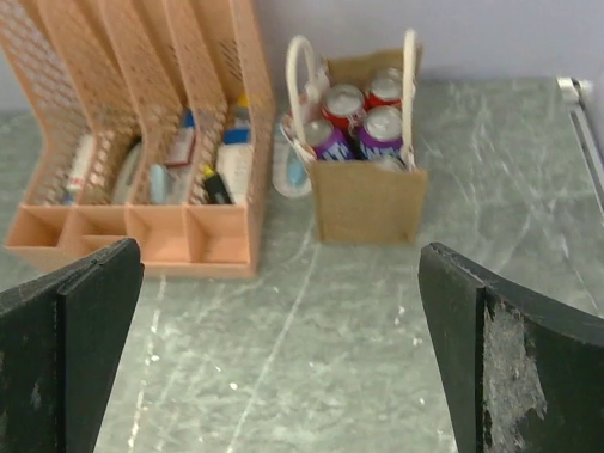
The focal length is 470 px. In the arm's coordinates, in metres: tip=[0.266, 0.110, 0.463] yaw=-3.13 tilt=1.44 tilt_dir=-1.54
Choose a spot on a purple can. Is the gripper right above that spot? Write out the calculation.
Purple can: pixel (329, 144)
Where the gripper would land: (355, 419)
Offset right in the image ≈ -0.008 m
Offset up in the image ≈ 0.296 m
Image right, in the arm's axes = (cos(yaw), sin(yaw)) = (cos(-3.13), sin(-3.13)) = (-1.000, -0.012)
Image up, in the arm's axes = (-sin(yaw), cos(yaw)) = (0.012, -1.000)
Move = offset right · image right + offset up · image up = -0.008 · (-1.000, -0.012) + 0.296 · (0.012, -1.000) = (0.012, -0.296) m
Goal = tip + move = (0.266, 0.110) + (0.012, -0.296) = (0.278, -0.186) m
Distance to move = √(0.012² + (-0.296)²) = 0.296 m
Lined up (within 0.02 m)? 0.296 ≥ 0.02, so no
